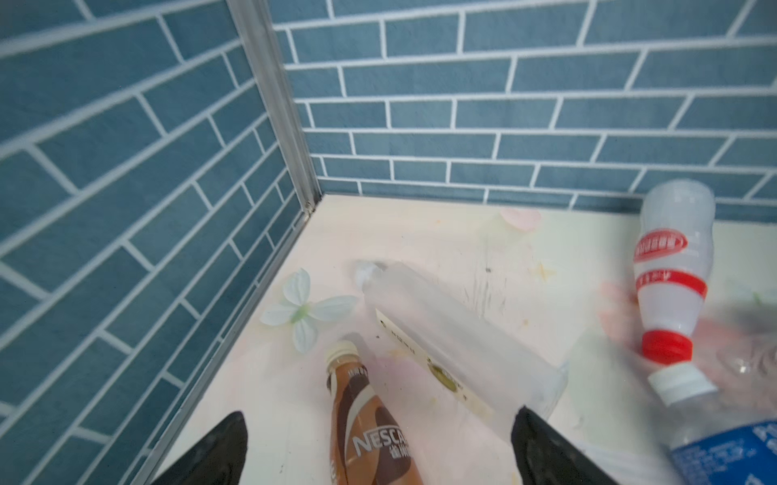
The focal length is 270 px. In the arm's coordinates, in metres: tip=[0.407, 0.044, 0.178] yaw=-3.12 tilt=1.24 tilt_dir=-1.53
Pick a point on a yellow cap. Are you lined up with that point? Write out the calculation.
Yellow cap: at (344, 347)
Spot straight below the gripper: (391, 472)
Offset right in the image ≈ -0.044 m
Offset up in the image ≈ 0.098 m
Image right, in the arm's axes = (cos(yaw), sin(yaw)) = (cos(-3.12), sin(-3.12)) = (-1.000, -0.022)
Image up, in the arm's axes = (-sin(yaw), cos(yaw)) = (0.022, -1.000)
Move = offset right * image right + offset up * image up = -0.044 * (-1.000, -0.022) + 0.098 * (0.022, -1.000) = (0.046, -0.097) m
New position = tip + move = (0.407, 0.044) + (0.046, -0.097) = (0.453, -0.053) m
Distance to move = sqrt(0.046^2 + (-0.097)^2) = 0.107 m
Lined up (within 0.02 m)? 0.107 >= 0.02, so no
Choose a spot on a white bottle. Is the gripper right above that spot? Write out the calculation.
White bottle: at (673, 253)
Spot straight below the gripper: (391, 472)
Offset right in the image ≈ 0.285 m
Offset up in the image ≈ 0.161 m
Image right, in the arm's axes = (cos(yaw), sin(yaw)) = (cos(-3.12), sin(-3.12)) = (-1.000, -0.022)
Image up, in the arm's axes = (-sin(yaw), cos(yaw)) = (0.022, -1.000)
Move = offset right * image right + offset up * image up = 0.285 * (-1.000, -0.022) + 0.161 * (0.022, -1.000) = (-0.281, -0.167) m
New position = tip + move = (0.407, 0.044) + (-0.281, -0.167) = (0.126, -0.123) m
Distance to move = sqrt((-0.281)^2 + (-0.167)^2) = 0.327 m
Lined up (within 0.02 m)? 0.327 >= 0.02, so no
